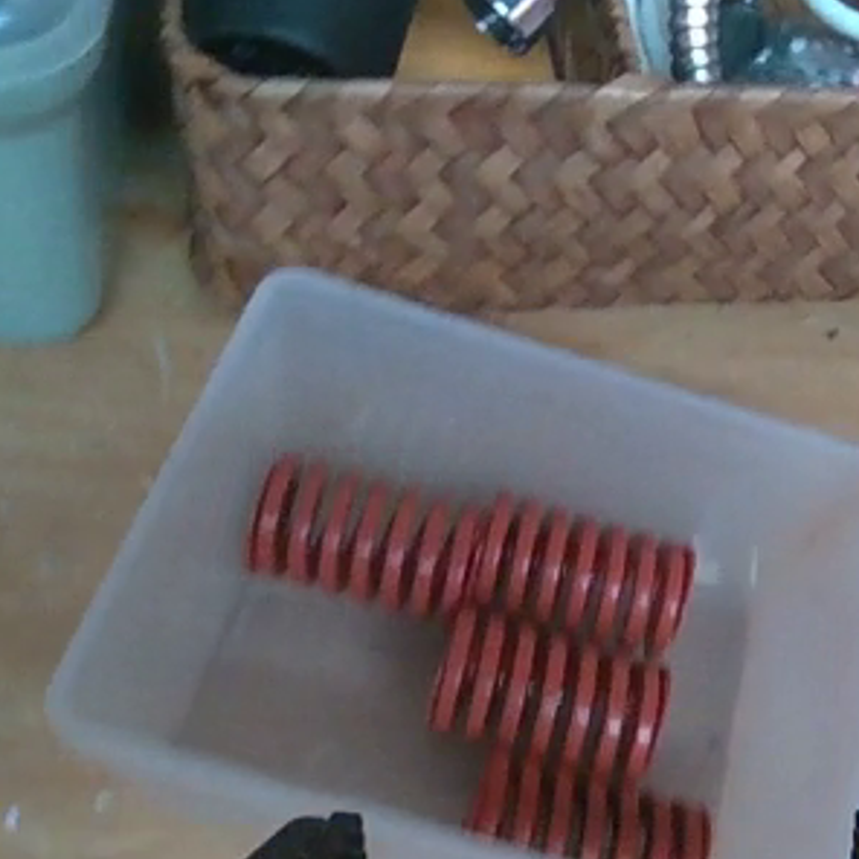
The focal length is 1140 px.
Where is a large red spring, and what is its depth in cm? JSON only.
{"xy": [523, 686], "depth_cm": 24.8}
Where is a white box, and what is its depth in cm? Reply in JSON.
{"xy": [265, 700], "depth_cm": 26.6}
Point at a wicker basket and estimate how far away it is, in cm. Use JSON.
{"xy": [599, 190], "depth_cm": 29.5}
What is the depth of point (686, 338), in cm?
35.2
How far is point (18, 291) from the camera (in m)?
0.271
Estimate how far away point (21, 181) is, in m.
0.237
